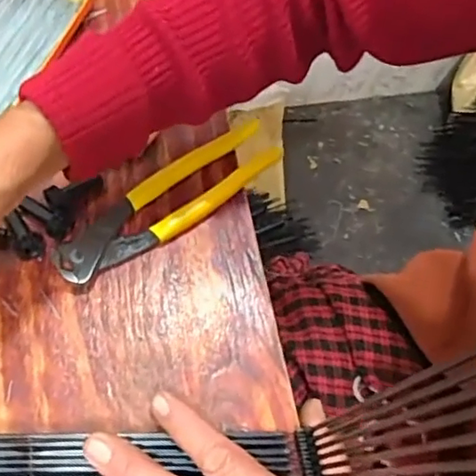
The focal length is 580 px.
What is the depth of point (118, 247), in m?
0.36
